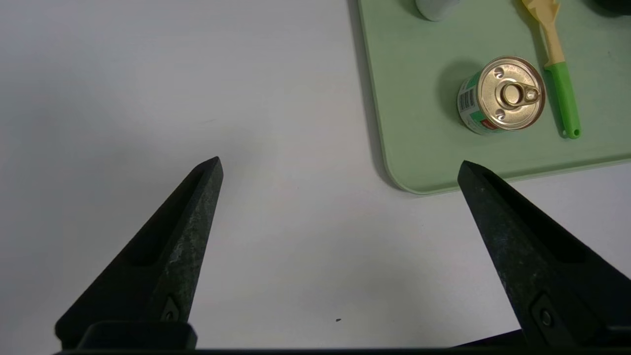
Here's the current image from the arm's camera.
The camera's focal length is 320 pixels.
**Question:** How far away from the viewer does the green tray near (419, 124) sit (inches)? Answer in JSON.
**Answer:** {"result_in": 11.7}

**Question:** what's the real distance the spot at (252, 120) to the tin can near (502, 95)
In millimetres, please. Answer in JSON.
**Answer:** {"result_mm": 217}

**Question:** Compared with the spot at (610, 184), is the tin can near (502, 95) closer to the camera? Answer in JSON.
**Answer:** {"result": true}

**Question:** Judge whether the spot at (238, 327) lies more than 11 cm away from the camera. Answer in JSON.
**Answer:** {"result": true}

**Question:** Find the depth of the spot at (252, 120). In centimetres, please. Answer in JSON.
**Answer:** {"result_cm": 27.6}

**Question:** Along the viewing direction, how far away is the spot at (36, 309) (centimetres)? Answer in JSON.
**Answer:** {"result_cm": 24.1}

